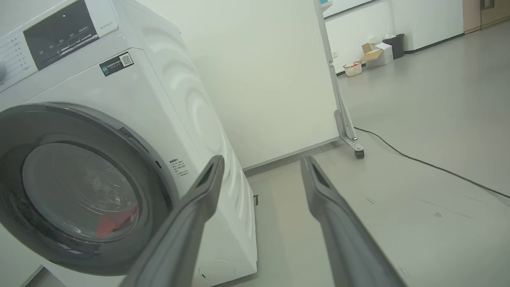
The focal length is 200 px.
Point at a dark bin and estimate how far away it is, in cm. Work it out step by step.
Position in the image: (395, 41)
Opposite edges: (393, 37), (399, 57)
Size in the image = √((399 − 393)² + (57 − 37)²) = 21 px
Real size ≈ 24.8 cm
Distance = focal length × real size ÷ size in the image = 200 × 24.8 ÷ 21 = 236.2 cm
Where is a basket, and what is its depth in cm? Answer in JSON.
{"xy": [353, 68], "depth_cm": 251.3}
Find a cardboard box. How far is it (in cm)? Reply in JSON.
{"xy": [377, 57], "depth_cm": 236.7}
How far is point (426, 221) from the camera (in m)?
0.551
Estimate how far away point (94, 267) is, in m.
0.497
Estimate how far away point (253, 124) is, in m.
1.028
